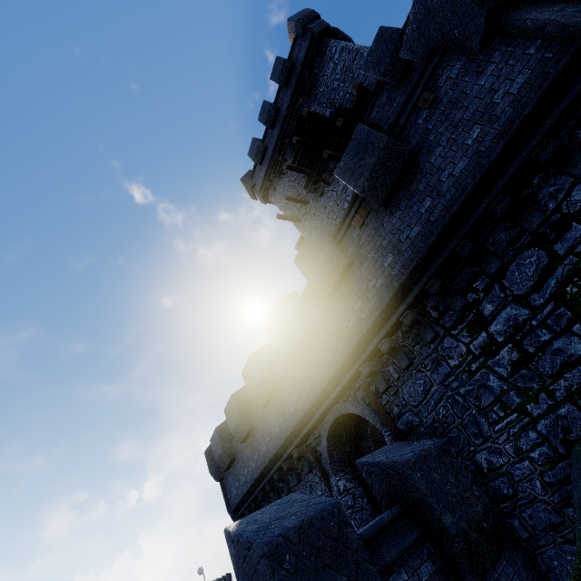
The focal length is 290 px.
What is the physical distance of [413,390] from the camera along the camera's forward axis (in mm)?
7227

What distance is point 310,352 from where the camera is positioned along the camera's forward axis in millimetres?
9742

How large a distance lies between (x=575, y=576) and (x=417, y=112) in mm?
8077

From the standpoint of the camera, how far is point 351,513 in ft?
28.7

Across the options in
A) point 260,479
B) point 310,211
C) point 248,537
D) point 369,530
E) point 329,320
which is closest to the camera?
point 248,537

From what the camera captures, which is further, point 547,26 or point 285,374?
point 285,374

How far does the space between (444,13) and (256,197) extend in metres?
18.2

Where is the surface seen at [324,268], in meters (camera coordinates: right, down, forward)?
(0.99, -0.65, 8.48)

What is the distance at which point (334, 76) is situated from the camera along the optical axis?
1591 cm

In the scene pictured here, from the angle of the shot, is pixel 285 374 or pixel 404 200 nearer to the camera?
pixel 404 200

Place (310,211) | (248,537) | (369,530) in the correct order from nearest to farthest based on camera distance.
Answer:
(248,537)
(369,530)
(310,211)

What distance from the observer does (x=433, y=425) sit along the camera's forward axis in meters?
6.82

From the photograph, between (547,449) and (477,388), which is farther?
(477,388)

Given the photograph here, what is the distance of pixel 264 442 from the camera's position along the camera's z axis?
12172 millimetres

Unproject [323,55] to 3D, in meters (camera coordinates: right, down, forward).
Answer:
(1.88, -13.30, 16.47)

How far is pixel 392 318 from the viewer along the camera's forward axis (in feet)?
23.7

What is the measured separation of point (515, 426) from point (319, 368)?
510 centimetres

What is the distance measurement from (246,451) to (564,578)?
11.2 m

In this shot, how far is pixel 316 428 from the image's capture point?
10203 mm

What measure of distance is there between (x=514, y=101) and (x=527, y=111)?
0.37m

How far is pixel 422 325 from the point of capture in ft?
22.7

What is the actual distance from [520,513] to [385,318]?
174 inches

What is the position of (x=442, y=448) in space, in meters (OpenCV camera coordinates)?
(3.07, 3.20, 5.86)
